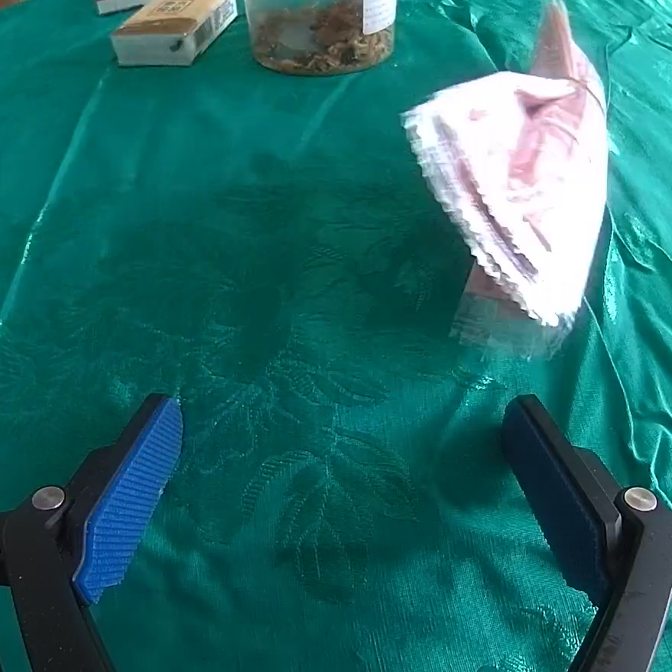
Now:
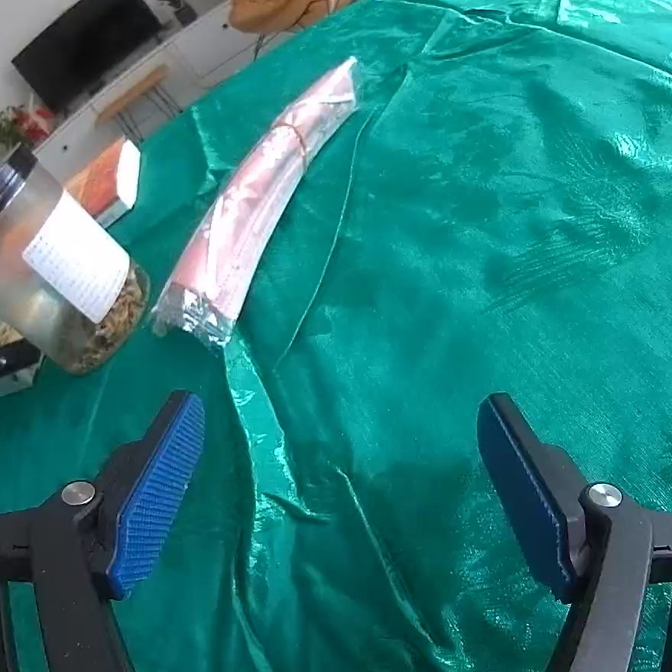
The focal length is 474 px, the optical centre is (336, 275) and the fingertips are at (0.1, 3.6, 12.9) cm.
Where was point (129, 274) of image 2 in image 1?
[393, 20]
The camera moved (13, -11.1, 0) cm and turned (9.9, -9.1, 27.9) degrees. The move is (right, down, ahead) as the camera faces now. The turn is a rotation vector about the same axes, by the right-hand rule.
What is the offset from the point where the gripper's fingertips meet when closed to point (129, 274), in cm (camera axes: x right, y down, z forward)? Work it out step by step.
Same point in image 1: (393, 20)
Lens distortion: large, but it has little effect on this depth
Without the rotation = (393, 20) rotated by (-9.9, 9.1, -27.9) degrees = (360, 98)
Disparity in x = 360 - 129 = 231 px
Pixels from centre = 360 - 336 = 24 px
Depth = (focal length * move right - pixels from centre * move ahead) / disparity = (474 * 13 - 24 * 0) / 231 = (6162 - 0) / 231 = 6162 / 231 = 26.7 cm
Right of the camera ~ -12.5 cm
Down from the camera ~ -0.1 cm
From the fingertips = (right, down, depth) - fingertips = (-12.5, -0.1, 26.7) - (0.1, 3.6, 12.9) = (-12.6, -3.7, 13.8) cm
Between the fingers? no
